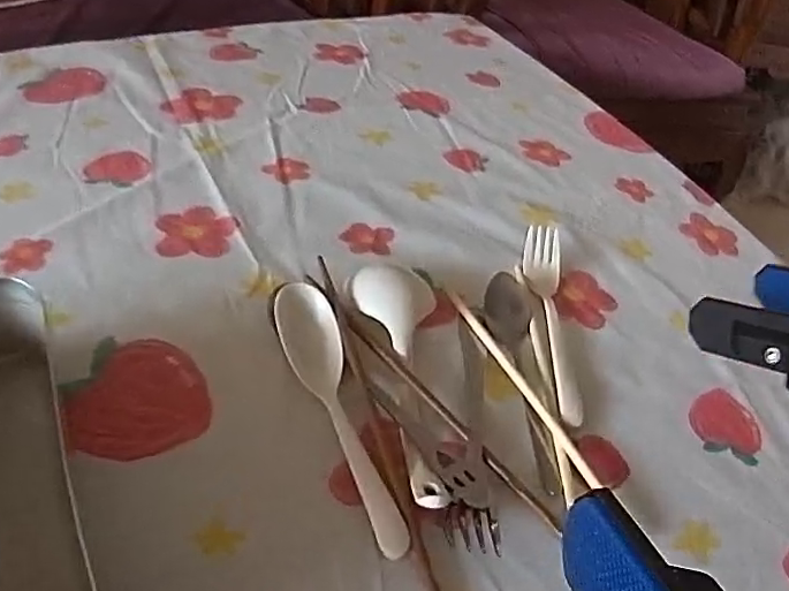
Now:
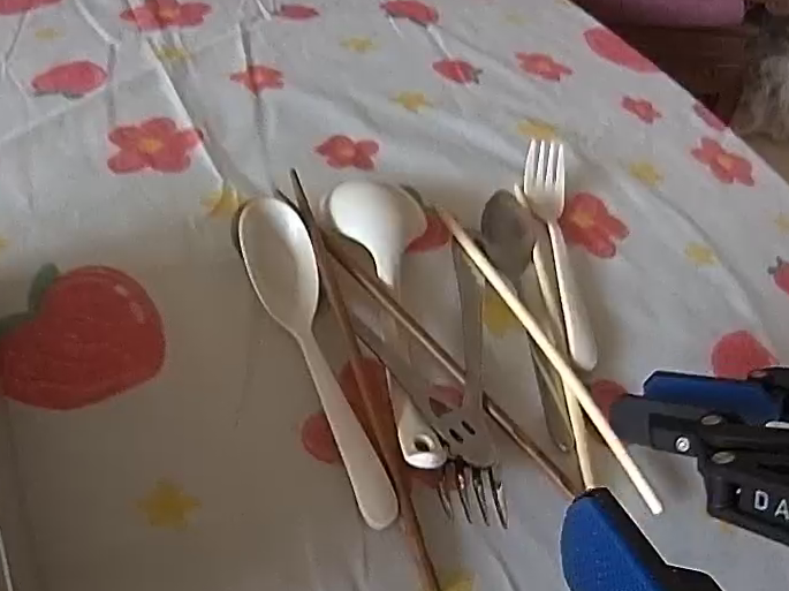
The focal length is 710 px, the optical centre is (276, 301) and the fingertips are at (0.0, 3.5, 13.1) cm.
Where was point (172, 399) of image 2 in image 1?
[219, 452]
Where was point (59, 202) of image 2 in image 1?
[114, 281]
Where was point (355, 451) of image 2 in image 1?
[373, 495]
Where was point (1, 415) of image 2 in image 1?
[73, 465]
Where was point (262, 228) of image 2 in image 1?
[294, 307]
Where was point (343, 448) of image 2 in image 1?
[364, 493]
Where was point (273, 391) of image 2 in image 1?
[304, 446]
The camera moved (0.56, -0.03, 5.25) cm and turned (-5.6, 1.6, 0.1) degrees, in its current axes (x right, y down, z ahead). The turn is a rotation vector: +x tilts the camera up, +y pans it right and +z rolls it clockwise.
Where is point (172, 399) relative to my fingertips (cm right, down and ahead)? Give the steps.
In image 1: (219, 452)
Lens distortion: small
Corrected for the turn = (219, 452) rotated by (5.6, -1.6, -0.1) degrees = (200, 381)
Shift in x = 200 - 172 = 28 px
Pixels from centre = 200 - 276 = -76 px
Depth = (focal length × move right - pixels from centre × move ahead) / shift = (710 × 0.56 - (-76) × 5.25) / 28 = (397.6 - (-399)) / 28 = 796.6 / 28 = 28.4 cm
Right of the camera = (x - centre x) × depth / focal length = (172 - 276) × 28.4 / 710 = -4.2 cm
Down from the camera = (y - centre y) × depth / focal length = (399 - 301) × 28.4 / 710 = 3.9 cm
Offset = (right, down, depth) - fingertips = (-4.2, 3.9, 28.4) - (0.0, 3.5, 13.1) = (-4.2, 0.4, 15.3) cm
Is that point where the fingertips would close? no
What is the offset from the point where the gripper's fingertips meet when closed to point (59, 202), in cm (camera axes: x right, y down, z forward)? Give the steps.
In image 1: (114, 281)
Lens distortion: too large to triangulate
Estimated depth ≈ 35.2 cm
Right of the camera ≈ -11.2 cm
Down from the camera ≈ -5.1 cm
Offset = (right, down, depth) - fingertips = (-11.2, -5.1, 35.2) - (0.0, 3.5, 13.1) = (-11.2, -8.6, 22.1) cm
Is that point where the fingertips would close? no
